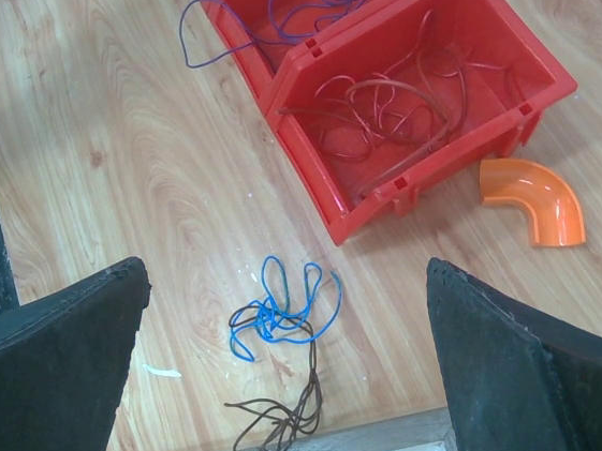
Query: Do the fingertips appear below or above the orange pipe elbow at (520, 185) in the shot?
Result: below
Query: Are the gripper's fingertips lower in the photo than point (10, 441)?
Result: no
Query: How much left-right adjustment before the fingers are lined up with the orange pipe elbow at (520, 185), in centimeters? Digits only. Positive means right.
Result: 16.6
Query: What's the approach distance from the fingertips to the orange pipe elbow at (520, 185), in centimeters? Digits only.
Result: 14.9
